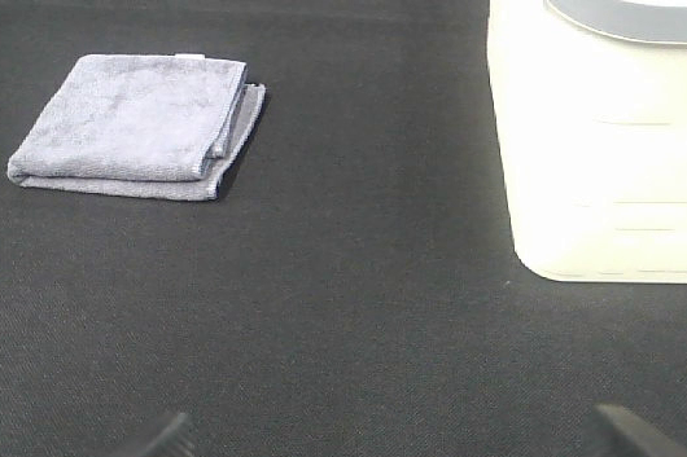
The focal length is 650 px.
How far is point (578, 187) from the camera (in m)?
0.362
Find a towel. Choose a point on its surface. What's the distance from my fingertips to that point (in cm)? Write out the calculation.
Where the fingertips would meet: at (386, 456), depth ≈ 12.0 cm
Towel: at (135, 126), depth ≈ 50.1 cm
Forward = object depth − fingertip depth = 50.1 − 12.0 = 38.1 cm
Right of the fingertips ≈ -19.2 cm
Down from the fingertips ≈ -15.6 cm
Straight-line distance = √(forward² + right² + down²) = √(38.1² + (-19.2)² + (-15.6)²) = 45.4 cm
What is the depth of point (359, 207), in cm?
47.8
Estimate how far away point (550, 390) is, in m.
0.383
